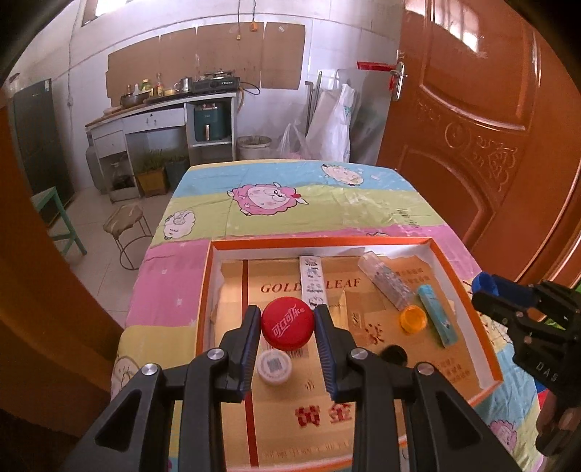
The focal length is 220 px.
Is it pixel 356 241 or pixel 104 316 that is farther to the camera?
pixel 356 241

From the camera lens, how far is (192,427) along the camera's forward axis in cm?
4.3

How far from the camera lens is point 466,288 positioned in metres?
0.255

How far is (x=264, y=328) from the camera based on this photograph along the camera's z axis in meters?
0.113

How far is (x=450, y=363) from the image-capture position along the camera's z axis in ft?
0.573

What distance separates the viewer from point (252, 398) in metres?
0.155

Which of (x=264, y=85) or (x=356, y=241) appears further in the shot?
(x=264, y=85)

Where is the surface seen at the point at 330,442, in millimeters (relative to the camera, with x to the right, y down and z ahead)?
(34, 153, 130)

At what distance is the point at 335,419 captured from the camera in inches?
5.71

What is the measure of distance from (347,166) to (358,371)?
0.516 meters

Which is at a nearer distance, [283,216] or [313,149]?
[283,216]

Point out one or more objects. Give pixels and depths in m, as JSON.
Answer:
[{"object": "box", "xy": [208, 283], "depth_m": 0.209}, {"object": "orange cap", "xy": [412, 318], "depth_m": 0.203}, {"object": "white cap", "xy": [273, 367], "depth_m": 0.164}, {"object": "counter", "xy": [326, 203], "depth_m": 0.370}, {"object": "red cap", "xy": [287, 328], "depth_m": 0.112}]

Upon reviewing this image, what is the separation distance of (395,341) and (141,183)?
1.880 metres

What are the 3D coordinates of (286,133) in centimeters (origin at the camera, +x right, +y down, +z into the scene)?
(-1.1, -65.9, 109.8)

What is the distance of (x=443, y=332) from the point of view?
0.629ft

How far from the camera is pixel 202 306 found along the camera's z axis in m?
0.185

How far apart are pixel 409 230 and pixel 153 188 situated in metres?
1.766

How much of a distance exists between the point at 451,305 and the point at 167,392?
11.88 inches
